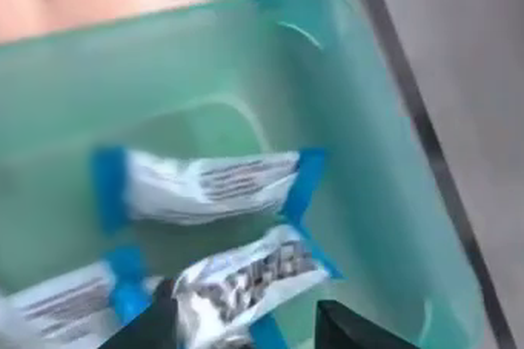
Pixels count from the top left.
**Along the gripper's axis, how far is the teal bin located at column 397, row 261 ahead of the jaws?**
Approximately 2.7 inches

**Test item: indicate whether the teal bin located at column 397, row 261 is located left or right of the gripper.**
Right

